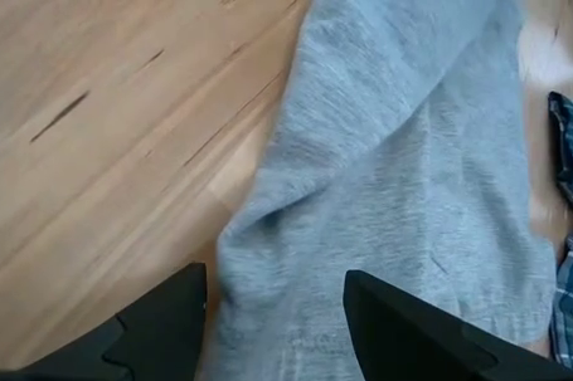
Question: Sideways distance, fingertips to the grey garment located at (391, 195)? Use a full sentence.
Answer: Measured sideways from the fingers, the position of the grey garment located at (391, 195) is 4.8 cm right.

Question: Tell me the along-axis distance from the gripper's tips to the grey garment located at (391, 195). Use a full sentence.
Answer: For the fingertips to be even with the grey garment located at (391, 195), the arm must advance 5.2 cm.

